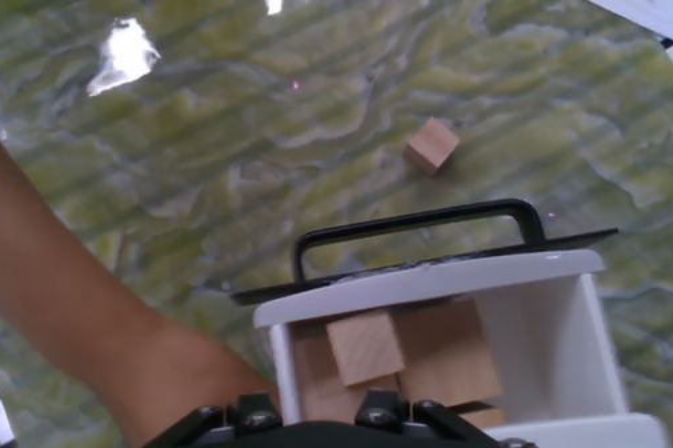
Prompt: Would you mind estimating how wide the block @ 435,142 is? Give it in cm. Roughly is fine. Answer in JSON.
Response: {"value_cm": 3}

